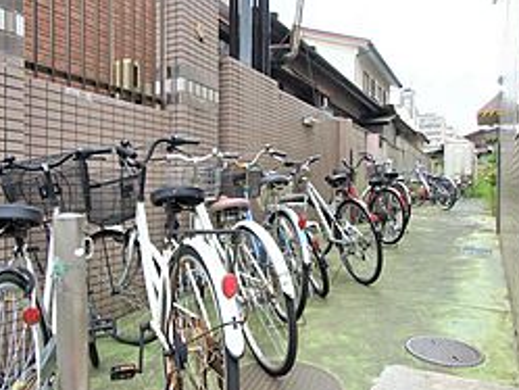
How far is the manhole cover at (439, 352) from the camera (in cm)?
216.2
